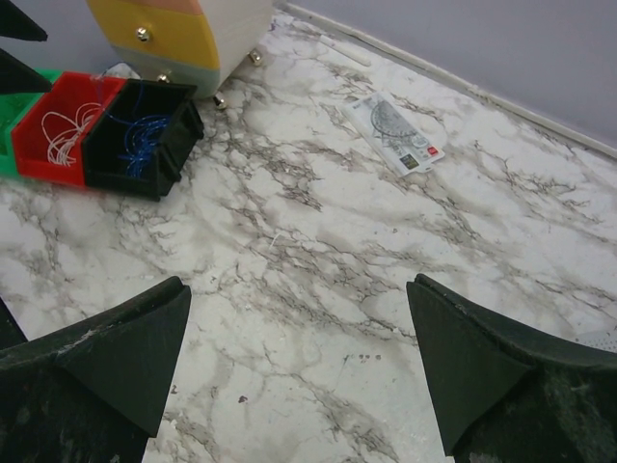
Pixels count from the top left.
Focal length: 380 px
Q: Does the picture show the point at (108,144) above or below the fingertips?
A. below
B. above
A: B. above
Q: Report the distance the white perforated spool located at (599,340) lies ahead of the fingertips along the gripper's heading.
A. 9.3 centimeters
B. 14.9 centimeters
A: A. 9.3 centimeters
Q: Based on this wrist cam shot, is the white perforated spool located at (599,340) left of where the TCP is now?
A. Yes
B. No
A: B. No
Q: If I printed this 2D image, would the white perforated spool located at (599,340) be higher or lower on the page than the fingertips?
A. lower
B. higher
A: A. lower
